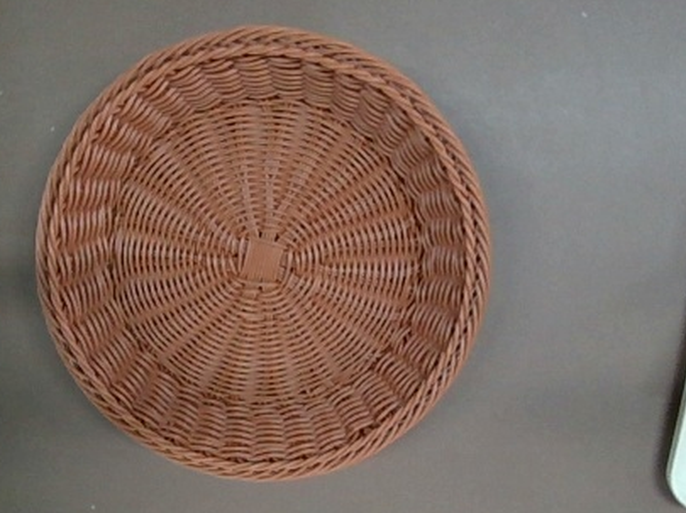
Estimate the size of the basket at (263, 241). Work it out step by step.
True span ~ 29.3 cm
Edge pixels: (263, 27), (263, 478)
Apparent span = 478 - 27 = 451 px
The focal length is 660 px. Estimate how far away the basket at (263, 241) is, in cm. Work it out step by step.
Depth = focal length * true span / apparent span = 660 * 29.3 / 451 = 42.9 cm
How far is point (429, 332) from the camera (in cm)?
45.3
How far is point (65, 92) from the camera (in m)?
0.454
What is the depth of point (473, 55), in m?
0.447
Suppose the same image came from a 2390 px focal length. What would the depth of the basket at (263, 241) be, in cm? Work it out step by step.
Depth = focal length * true span / apparent span = 2390 * 29.3 / 451 = 155.3 cm
